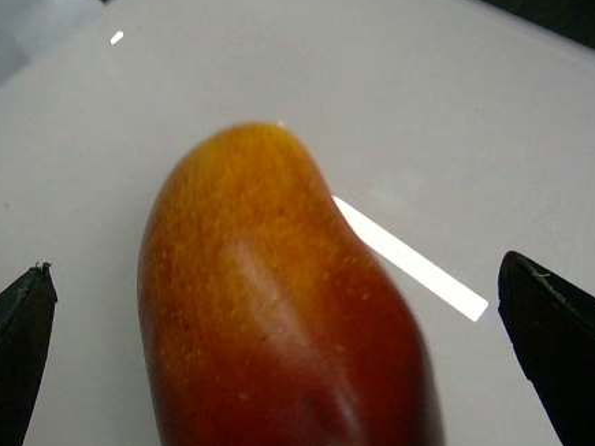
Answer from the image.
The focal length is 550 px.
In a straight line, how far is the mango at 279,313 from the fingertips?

The fingertips are 14 millimeters from the mango at 279,313.

